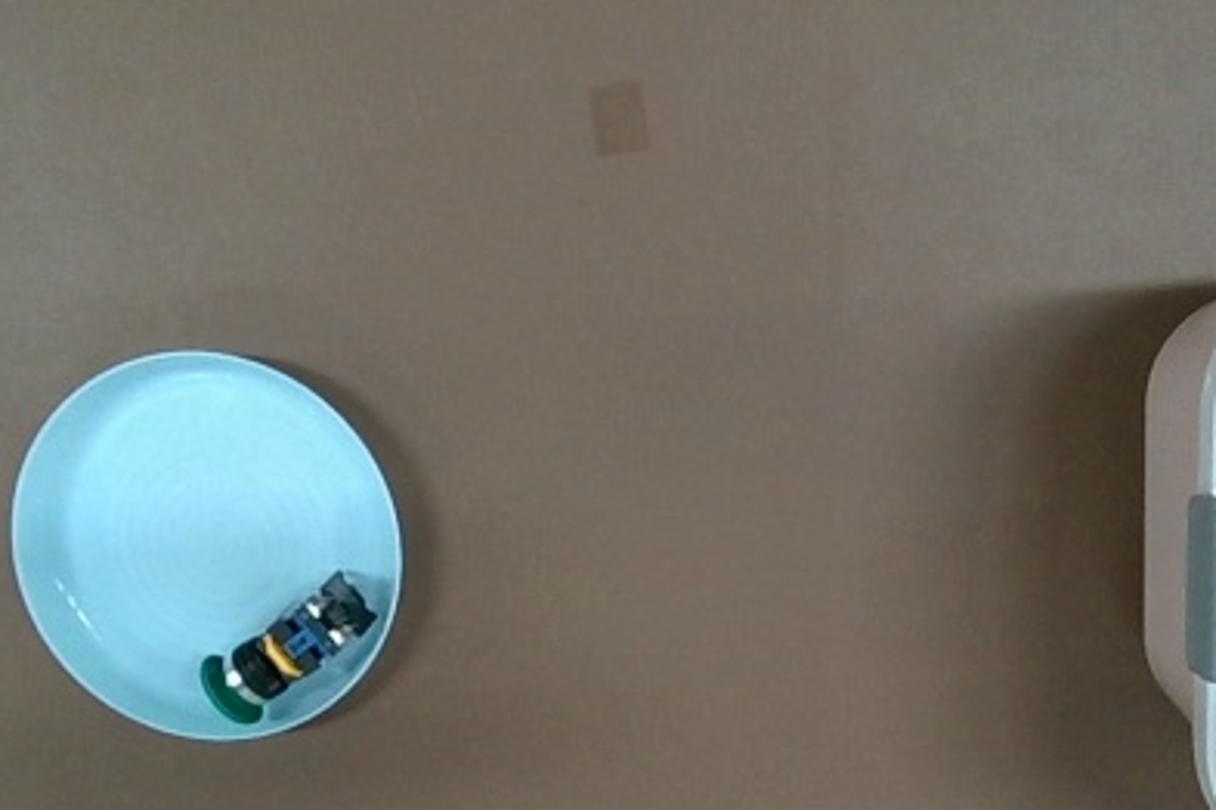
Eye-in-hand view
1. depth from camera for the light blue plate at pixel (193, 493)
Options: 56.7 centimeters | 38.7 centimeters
56.7 centimeters
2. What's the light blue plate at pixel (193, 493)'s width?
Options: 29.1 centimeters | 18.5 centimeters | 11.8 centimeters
18.5 centimeters
